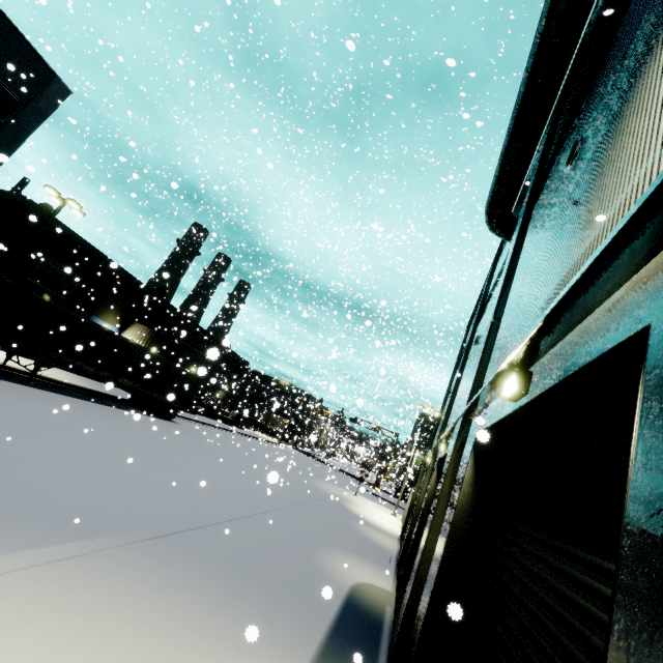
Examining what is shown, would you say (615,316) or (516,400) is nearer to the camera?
(615,316)

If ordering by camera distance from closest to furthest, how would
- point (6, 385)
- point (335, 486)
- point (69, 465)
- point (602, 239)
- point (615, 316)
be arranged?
point (615, 316), point (602, 239), point (69, 465), point (6, 385), point (335, 486)

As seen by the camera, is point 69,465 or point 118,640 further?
point 69,465

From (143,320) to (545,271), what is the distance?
145 feet

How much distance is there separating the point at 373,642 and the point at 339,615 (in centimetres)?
83

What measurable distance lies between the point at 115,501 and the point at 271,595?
15.1 feet

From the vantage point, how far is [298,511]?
14758 millimetres

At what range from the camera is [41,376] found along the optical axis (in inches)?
730

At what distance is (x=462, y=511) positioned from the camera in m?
5.77

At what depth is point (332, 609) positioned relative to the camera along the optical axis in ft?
23.8

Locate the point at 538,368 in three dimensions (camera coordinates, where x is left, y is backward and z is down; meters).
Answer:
(-2.26, -3.62, 0.40)

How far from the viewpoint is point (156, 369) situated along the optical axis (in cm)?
2283

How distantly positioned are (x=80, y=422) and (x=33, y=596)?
12.0m

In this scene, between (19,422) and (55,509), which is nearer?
(55,509)

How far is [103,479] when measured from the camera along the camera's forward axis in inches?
365

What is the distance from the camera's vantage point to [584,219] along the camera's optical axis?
375 cm

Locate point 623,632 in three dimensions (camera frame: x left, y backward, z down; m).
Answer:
(-1.13, -1.29, 1.17)

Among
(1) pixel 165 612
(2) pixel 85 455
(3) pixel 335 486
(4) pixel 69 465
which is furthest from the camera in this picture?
(3) pixel 335 486

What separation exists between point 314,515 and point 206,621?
1109 cm

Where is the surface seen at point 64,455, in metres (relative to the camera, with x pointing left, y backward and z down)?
(7.83, -9.73, 3.63)

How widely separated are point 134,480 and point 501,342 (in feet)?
36.5

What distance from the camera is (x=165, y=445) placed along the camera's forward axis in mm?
16750

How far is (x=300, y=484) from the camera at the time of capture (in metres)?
24.5
